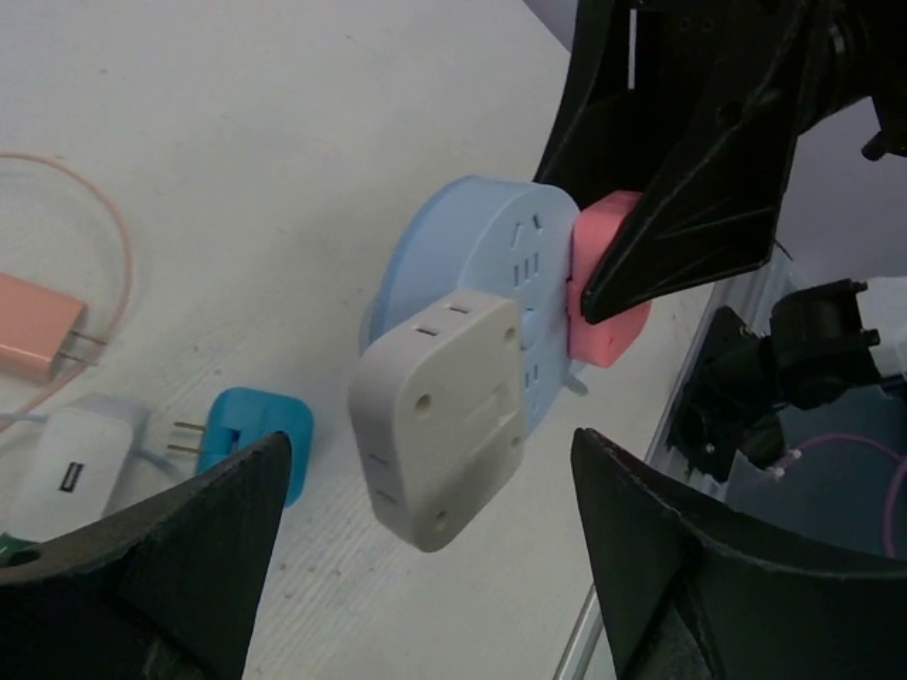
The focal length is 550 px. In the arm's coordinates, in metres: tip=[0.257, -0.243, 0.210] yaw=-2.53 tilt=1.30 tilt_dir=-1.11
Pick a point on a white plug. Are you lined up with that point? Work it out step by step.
White plug: at (435, 395)
Going straight down, the gripper lands at: (432, 435)
Error right in the picture ~ -0.007 m
Error up in the picture ~ 0.005 m
Picture right, in the arm's axes = (cos(yaw), sin(yaw)) = (cos(-2.53), sin(-2.53)) = (-0.819, -0.574)
Picture up, in the arm's axes = (-sin(yaw), cos(yaw)) = (0.574, -0.819)
Move = error right * picture right + error up * picture up = -0.007 * (-0.819, -0.574) + 0.005 * (0.574, -0.819) = (0.009, 0.000) m
Goal = tip + move = (0.257, -0.243) + (0.009, 0.000) = (0.266, -0.243) m
Length of the move = sqrt(0.009**2 + 0.000**2) = 0.009 m
Lined up (within 0.02 m)? 0.009 < 0.02, so yes
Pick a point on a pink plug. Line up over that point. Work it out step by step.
Pink plug: at (600, 346)
Going straight down, the gripper lands at: (432, 435)
Error right in the picture ~ 0.080 m
Error up in the picture ~ 0.050 m
Picture right, in the arm's axes = (cos(yaw), sin(yaw)) = (cos(-2.53), sin(-2.53)) = (-0.819, -0.574)
Picture up, in the arm's axes = (-sin(yaw), cos(yaw)) = (0.574, -0.819)
Move = error right * picture right + error up * picture up = 0.080 * (-0.819, -0.574) + 0.050 * (0.574, -0.819) = (-0.037, -0.087) m
Goal = tip + move = (0.257, -0.243) + (-0.037, -0.087) = (0.220, -0.330) m
Length of the move = sqrt((-0.037)**2 + (-0.087)**2) = 0.095 m
Lined up before moving (within 0.02 m)? 0.095 >= 0.02, so no
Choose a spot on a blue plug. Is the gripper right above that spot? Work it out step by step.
Blue plug: at (244, 414)
Going straight down, the gripper lands at: (432, 435)
Error right in the picture ~ -0.028 m
Error up in the picture ~ 0.052 m
Picture right, in the arm's axes = (cos(yaw), sin(yaw)) = (cos(-2.53), sin(-2.53)) = (-0.819, -0.574)
Picture up, in the arm's axes = (-sin(yaw), cos(yaw)) = (0.574, -0.819)
Move = error right * picture right + error up * picture up = -0.028 * (-0.819, -0.574) + 0.052 * (0.574, -0.819) = (0.053, -0.027) m
Goal = tip + move = (0.257, -0.243) + (0.053, -0.027) = (0.310, -0.270) m
Length of the move = sqrt(0.053**2 + (-0.027)**2) = 0.059 m
Lined up (within 0.02 m)? 0.059 >= 0.02, so no
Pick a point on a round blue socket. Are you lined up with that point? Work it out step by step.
Round blue socket: at (492, 237)
Going straight down, the gripper lands at: (432, 435)
Error right in the picture ~ 0.011 m
Error up in the picture ~ 0.057 m
Picture right, in the arm's axes = (cos(yaw), sin(yaw)) = (cos(-2.53), sin(-2.53)) = (-0.819, -0.574)
Picture up, in the arm's axes = (-sin(yaw), cos(yaw)) = (0.574, -0.819)
Move = error right * picture right + error up * picture up = 0.011 * (-0.819, -0.574) + 0.057 * (0.574, -0.819) = (0.024, -0.053) m
Goal = tip + move = (0.257, -0.243) + (0.024, -0.053) = (0.281, -0.296) m
Length of the move = sqrt(0.024**2 + (-0.053)**2) = 0.058 m
Lined up (within 0.02 m)? 0.058 >= 0.02, so no
